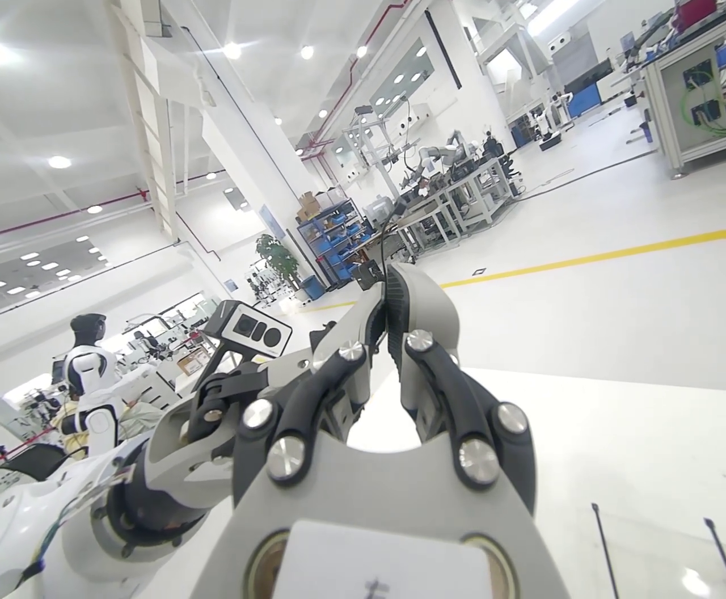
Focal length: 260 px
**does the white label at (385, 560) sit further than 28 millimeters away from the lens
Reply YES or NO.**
YES.

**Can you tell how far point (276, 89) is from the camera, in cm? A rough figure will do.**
514 centimeters.

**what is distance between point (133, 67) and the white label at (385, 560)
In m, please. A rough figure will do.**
6.11 meters.

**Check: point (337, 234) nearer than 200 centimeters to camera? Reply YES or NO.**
NO.

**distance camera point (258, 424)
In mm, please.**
63 millimeters.

